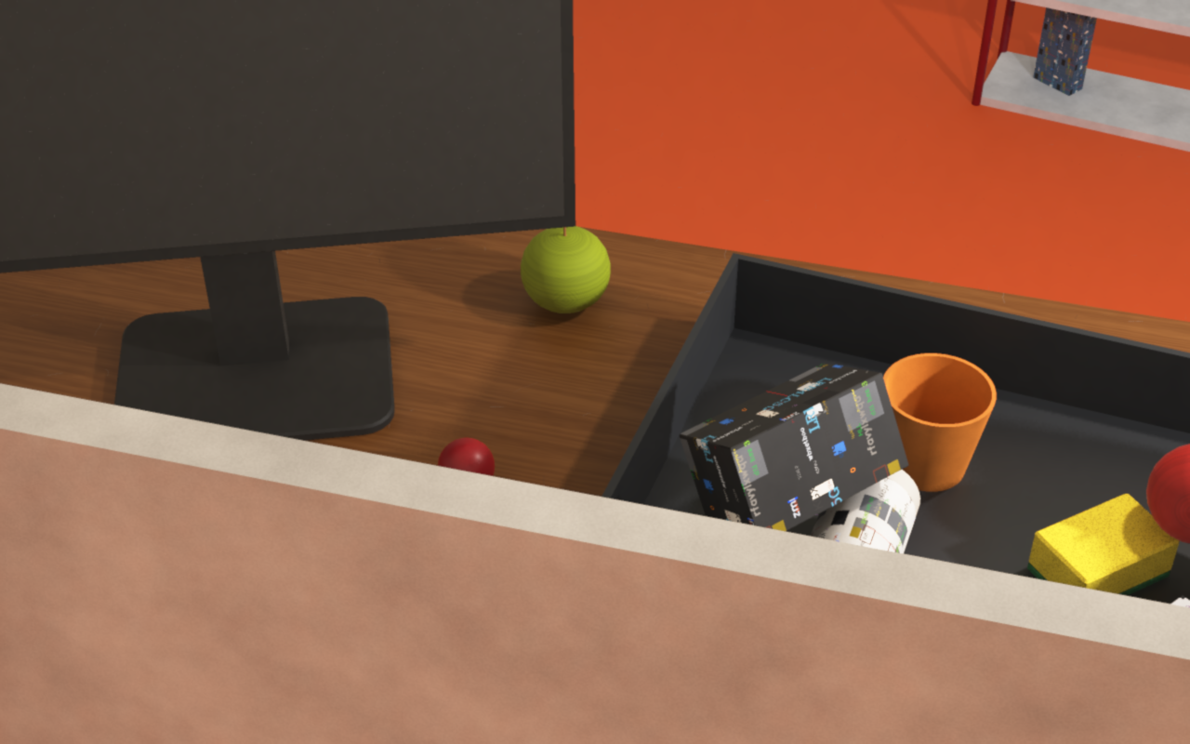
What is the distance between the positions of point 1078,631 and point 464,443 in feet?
2.68

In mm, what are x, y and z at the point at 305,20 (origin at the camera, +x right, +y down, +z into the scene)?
(-202, -244, 1192)

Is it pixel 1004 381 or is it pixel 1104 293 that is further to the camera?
pixel 1104 293

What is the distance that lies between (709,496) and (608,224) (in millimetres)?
1749

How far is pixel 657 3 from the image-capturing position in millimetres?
3482

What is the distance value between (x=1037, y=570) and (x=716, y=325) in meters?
0.32

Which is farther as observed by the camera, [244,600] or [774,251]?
[774,251]

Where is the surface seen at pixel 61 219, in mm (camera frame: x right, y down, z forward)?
(-395, -113, 1268)

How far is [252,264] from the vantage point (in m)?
1.33

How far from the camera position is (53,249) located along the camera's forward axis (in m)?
1.28

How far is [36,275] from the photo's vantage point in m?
1.50

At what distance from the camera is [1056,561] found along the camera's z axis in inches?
46.76

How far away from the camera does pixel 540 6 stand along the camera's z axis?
1209mm

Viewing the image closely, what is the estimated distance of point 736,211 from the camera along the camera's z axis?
2.92m

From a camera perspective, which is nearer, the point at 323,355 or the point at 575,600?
the point at 575,600

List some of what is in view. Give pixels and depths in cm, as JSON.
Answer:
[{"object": "box", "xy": [796, 448], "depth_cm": 113.8}, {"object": "cup", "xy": [939, 402], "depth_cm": 130.6}]

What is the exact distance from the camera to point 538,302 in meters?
1.44

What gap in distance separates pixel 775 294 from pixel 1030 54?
2.12 m
